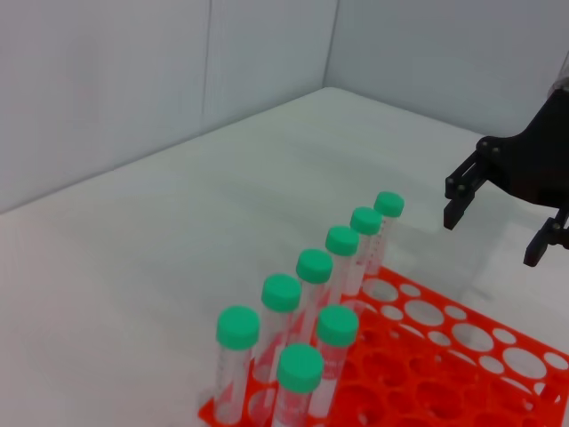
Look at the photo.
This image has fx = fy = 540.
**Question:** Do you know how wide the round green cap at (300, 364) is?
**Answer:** 0.020 meters

